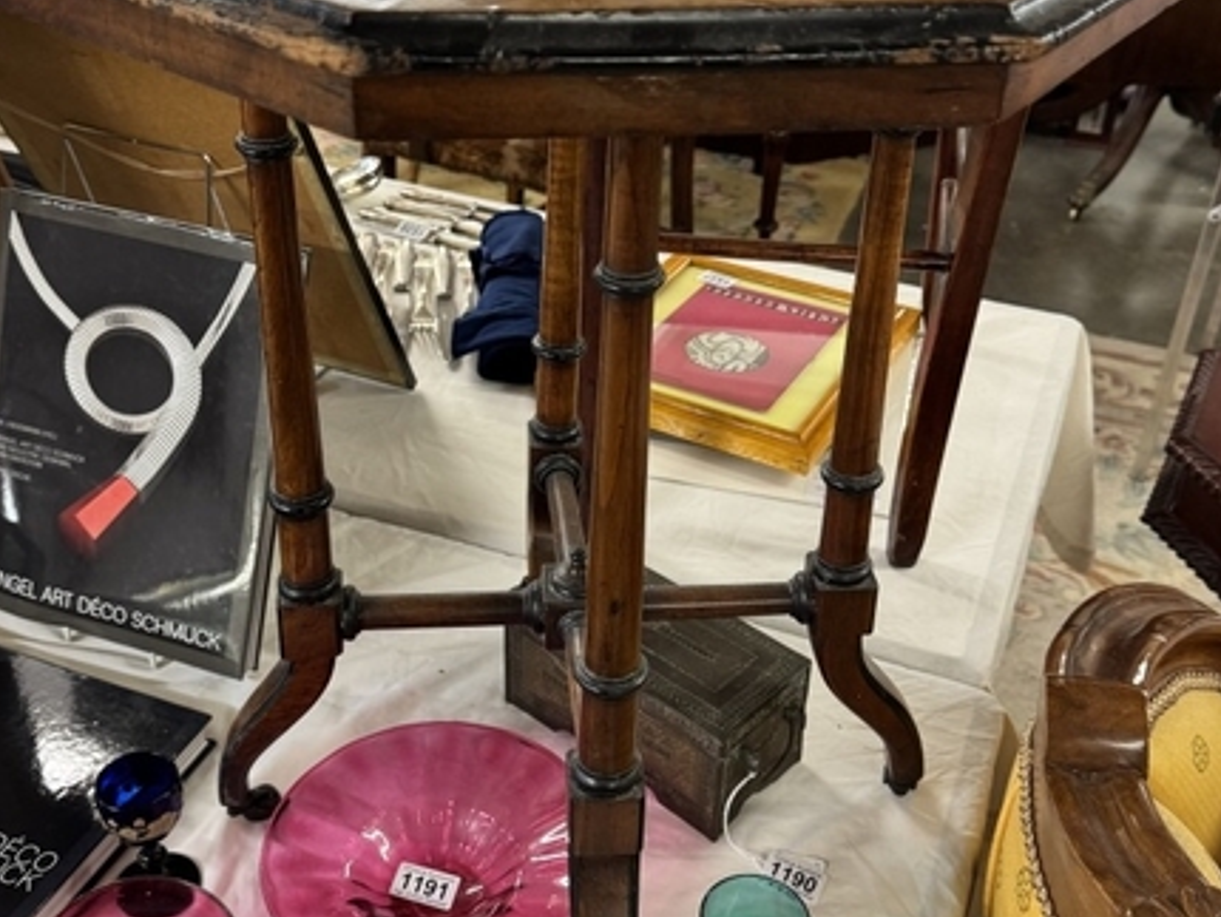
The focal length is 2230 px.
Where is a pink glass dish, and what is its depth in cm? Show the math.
Pixel: (424, 858)
Endpoints: (262, 892), (566, 824)
Span in pixels = √((566 - 262)² + (892 - 824)²) = 312 px
Actual span ≈ 18.7 cm
Depth = focal length × actual span / span in pixels = 2230 × 18.7 / 312 = 133.7 cm
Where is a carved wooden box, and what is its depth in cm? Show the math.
Pixel: (691, 708)
Endpoints: (504, 668), (802, 733)
Span in pixels = √((802 - 504)² + (733 - 668)²) = 305 px
Actual span ≈ 18.6 cm
Depth = focal length × actual span / span in pixels = 2230 × 18.6 / 305 = 136.0 cm
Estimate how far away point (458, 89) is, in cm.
91.7
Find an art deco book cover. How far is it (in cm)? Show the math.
Pixel: (126, 435)
Endpoints: (97, 208), (149, 651)
Span in pixels = √((149 - 97)² + (651 - 208)²) = 446 px
Actual span ≈ 29.2 cm
Depth = focal length × actual span / span in pixels = 2230 × 29.2 / 446 = 146.0 cm
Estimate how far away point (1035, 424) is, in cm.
172.7
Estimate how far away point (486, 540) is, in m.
1.60
